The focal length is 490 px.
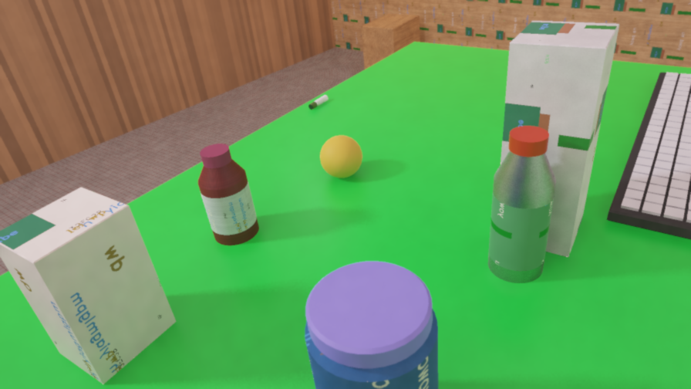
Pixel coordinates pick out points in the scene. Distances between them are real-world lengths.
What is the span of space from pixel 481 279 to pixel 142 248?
0.989ft

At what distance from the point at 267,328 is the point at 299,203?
199 mm

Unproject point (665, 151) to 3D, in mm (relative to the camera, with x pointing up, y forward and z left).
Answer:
(51, 585, -380)

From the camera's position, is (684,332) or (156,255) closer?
(684,332)

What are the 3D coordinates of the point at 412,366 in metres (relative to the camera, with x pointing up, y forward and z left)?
(-0.091, 0.262, -0.036)

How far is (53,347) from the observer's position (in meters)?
0.444

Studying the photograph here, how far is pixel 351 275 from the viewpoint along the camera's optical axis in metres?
0.298

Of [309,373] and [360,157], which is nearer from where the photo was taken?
[309,373]

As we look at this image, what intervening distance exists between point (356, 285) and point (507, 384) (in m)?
0.162

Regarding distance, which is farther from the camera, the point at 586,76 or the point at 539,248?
the point at 539,248

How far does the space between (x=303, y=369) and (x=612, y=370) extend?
0.235m

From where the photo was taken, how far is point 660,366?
0.366 meters

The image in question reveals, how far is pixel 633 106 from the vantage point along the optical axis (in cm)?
73.4

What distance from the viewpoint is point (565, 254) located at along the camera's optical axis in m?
0.473

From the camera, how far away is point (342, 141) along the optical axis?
615mm

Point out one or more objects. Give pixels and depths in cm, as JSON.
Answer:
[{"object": "jar", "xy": [372, 329], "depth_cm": 26.1}, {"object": "bottle", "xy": [521, 208], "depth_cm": 40.8}, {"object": "box", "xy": [89, 280], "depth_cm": 37.1}, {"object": "ball", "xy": [341, 157], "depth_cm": 60.9}]

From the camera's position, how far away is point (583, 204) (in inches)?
19.40

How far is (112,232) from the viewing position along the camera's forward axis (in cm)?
37.9
